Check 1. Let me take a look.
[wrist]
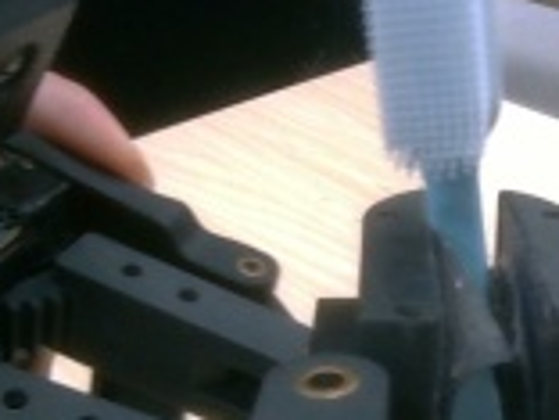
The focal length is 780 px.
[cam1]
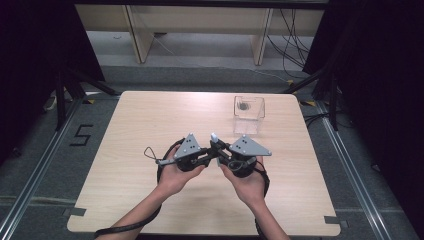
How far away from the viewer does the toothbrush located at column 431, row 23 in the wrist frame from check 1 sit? 9.5cm.
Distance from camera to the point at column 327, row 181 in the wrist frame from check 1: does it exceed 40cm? Yes.
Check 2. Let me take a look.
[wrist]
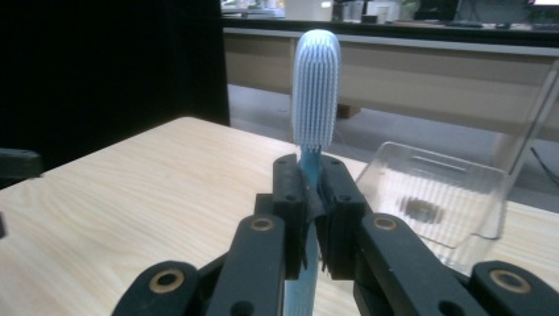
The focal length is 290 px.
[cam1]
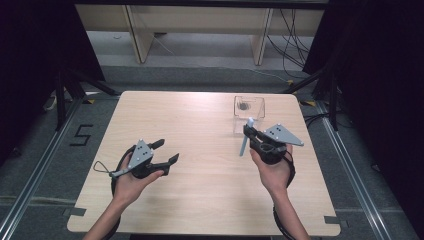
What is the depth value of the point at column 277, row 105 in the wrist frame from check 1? 59.3cm.
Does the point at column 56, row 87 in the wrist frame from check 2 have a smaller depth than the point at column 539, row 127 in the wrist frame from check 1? No.
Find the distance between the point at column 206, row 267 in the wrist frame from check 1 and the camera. 12.9cm.
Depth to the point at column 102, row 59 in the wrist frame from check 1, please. 132.7cm.
